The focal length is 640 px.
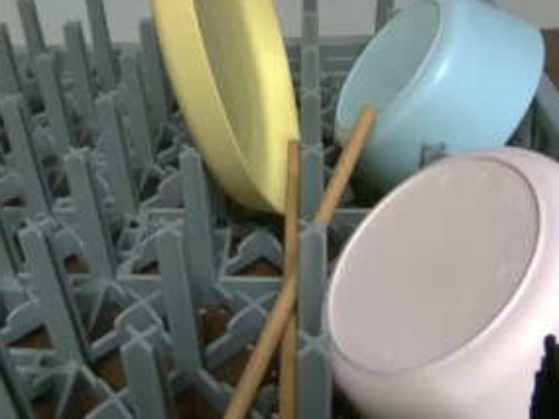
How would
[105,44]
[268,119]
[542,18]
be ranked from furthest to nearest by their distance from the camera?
[542,18]
[105,44]
[268,119]

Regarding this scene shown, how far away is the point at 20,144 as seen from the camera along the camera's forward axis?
358 millimetres

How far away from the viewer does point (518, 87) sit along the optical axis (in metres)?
0.30

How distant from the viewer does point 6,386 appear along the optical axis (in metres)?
0.21

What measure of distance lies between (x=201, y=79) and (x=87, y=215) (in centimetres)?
10.3

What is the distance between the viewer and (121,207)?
0.37 meters

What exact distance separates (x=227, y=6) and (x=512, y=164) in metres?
0.21

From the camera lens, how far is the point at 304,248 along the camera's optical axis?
241 millimetres

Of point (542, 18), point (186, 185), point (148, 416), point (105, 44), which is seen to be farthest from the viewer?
point (542, 18)

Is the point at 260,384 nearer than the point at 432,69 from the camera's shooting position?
Yes

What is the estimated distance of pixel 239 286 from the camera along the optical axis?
0.32m

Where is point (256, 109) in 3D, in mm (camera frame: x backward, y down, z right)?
(-356, -56, -13)

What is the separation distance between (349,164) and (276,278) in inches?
2.65

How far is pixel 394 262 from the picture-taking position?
22.0 centimetres

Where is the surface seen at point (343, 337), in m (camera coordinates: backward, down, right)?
(-0.210, 0.040, 0.020)

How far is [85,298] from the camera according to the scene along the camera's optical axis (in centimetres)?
32.0

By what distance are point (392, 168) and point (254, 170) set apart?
0.233 feet

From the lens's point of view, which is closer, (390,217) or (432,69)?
(390,217)

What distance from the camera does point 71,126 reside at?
1.481ft

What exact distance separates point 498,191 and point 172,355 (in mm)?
163

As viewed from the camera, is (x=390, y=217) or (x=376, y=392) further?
(x=390, y=217)

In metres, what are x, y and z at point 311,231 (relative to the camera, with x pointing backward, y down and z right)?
(-0.238, 0.008, 0.011)

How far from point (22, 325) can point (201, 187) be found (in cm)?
11.2
